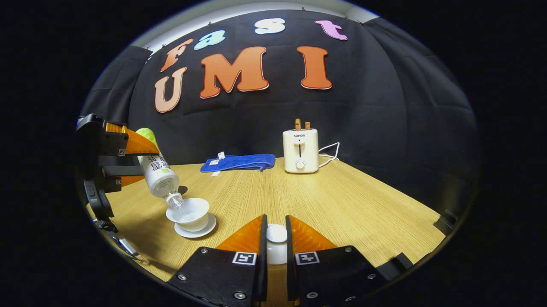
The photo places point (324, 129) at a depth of 69.1 cm.
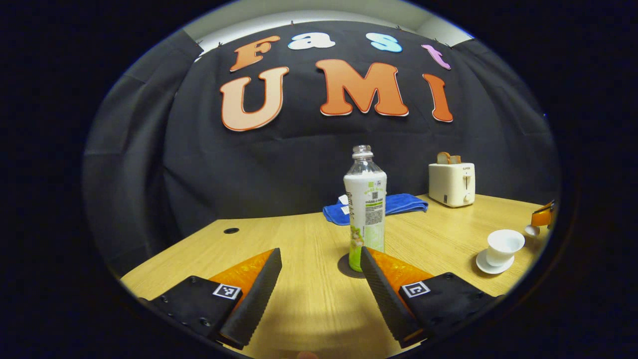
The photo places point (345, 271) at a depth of 23.3 cm.
